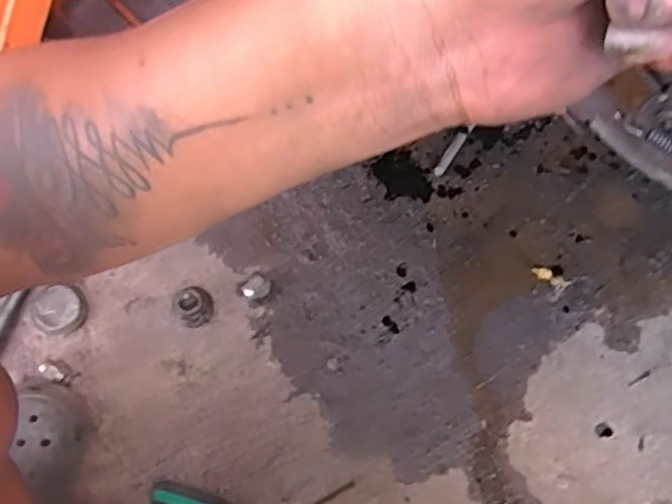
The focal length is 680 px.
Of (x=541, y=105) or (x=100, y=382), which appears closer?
(x=541, y=105)

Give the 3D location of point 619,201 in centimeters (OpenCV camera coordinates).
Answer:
(30.1, -5.4, 72.1)

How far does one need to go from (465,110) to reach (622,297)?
1.898ft

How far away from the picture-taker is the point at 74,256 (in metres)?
0.248

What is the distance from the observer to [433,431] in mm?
638

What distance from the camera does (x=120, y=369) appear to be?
2.175 feet

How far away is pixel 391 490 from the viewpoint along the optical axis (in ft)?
2.033

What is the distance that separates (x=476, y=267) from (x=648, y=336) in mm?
179

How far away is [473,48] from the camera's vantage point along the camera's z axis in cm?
15.8

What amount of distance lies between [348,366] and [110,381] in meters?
0.231

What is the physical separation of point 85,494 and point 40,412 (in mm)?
89

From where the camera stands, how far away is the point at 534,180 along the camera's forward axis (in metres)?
0.736

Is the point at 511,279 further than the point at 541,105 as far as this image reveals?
Yes

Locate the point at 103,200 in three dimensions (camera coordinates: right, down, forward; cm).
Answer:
(-7.6, -1.7, 22.2)

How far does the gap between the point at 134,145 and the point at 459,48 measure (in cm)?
10.3

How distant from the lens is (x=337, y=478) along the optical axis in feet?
2.052

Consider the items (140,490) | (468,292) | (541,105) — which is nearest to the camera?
(541,105)

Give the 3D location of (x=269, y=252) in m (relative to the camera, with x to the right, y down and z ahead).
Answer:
(-0.069, 0.000, 0.710)

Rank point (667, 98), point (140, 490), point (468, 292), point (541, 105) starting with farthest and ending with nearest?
point (468, 292), point (140, 490), point (667, 98), point (541, 105)

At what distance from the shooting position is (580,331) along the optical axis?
2.211ft

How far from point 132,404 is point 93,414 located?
37mm

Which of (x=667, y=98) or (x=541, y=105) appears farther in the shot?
(x=667, y=98)

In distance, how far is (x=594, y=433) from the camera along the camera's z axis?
0.642 metres
